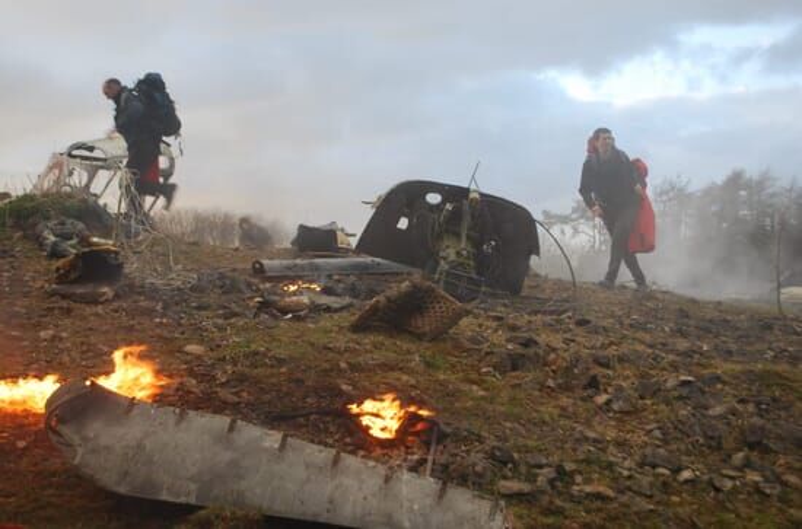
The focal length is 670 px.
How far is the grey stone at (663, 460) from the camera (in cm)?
395.5
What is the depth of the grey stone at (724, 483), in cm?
373.0
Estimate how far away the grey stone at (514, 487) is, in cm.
348.0
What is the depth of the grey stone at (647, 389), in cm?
510.0
